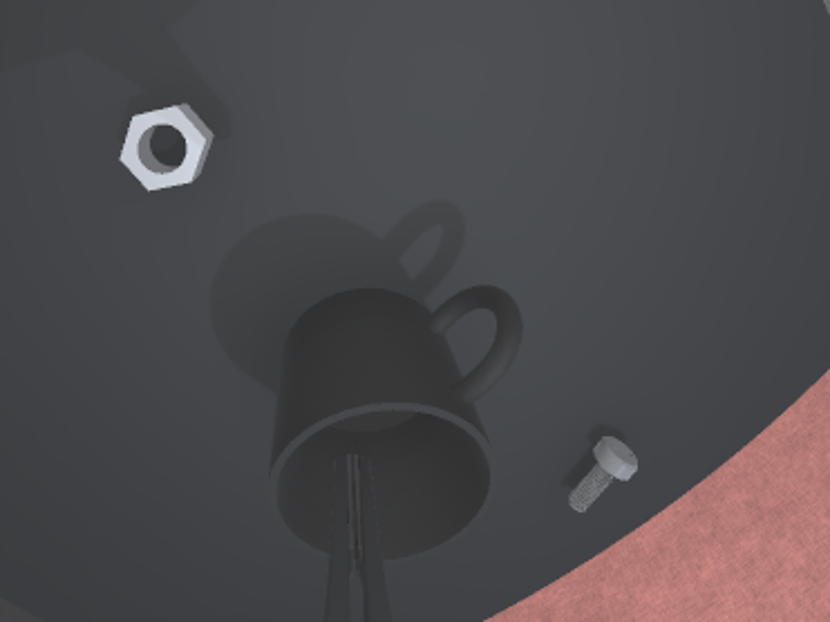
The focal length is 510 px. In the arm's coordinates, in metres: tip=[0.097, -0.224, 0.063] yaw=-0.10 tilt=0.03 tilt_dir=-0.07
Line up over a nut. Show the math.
Nut: pixel (144, 153)
Going straight down, the gripper lands at: (334, 258)
Error right in the image ~ -0.078 m
Error up in the image ~ 0.056 m
Image right, in the arm's axes = (cos(yaw), sin(yaw)) = (cos(-0.10), sin(-0.10)) = (0.995, -0.100)
Image up, in the arm's axes = (-sin(yaw), cos(yaw)) = (0.100, 0.995)
Move = error right * image right + error up * image up = -0.078 * (0.995, -0.100) + 0.056 * (0.100, 0.995) = (-0.072, 0.064) m
Goal = tip + move = (0.097, -0.224) + (-0.072, 0.064) = (0.025, -0.160) m
Distance to move = sqrt((-0.072)**2 + 0.064**2) = 0.096 m
Already lined up (within 0.02 m)? 0.096 >= 0.02, so no
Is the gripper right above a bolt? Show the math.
Bolt: pixel (602, 473)
Going straight down, the gripper lands at: (334, 258)
Error right in the image ~ 0.163 m
Error up in the image ~ -0.131 m
Image right, in the arm's axes = (cos(yaw), sin(yaw)) = (cos(-0.10), sin(-0.10)) = (0.995, -0.100)
Image up, in the arm's axes = (-sin(yaw), cos(yaw)) = (0.100, 0.995)
Move = error right * image right + error up * image up = 0.163 * (0.995, -0.100) + (-0.131) * (0.100, 0.995) = (0.149, -0.147) m
Goal = tip + move = (0.097, -0.224) + (0.149, -0.147) = (0.246, -0.371) m
Distance to move = sqrt(0.149**2 + (-0.147)**2) = 0.209 m
Lined up (within 0.02 m)? 0.209 >= 0.02, so no
